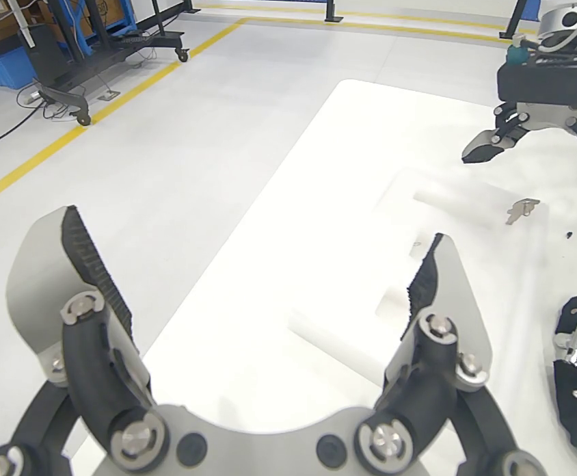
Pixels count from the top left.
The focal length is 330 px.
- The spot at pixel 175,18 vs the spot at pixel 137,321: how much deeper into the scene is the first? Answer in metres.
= 2.14
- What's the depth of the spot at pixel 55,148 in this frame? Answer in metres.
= 1.63
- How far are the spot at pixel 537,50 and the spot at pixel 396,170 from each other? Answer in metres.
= 0.27
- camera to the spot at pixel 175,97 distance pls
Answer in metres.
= 1.97
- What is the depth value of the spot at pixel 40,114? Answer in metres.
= 1.88
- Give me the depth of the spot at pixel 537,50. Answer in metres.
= 0.26
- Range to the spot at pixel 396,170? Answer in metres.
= 0.53
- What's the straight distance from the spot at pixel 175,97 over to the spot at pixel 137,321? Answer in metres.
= 1.53
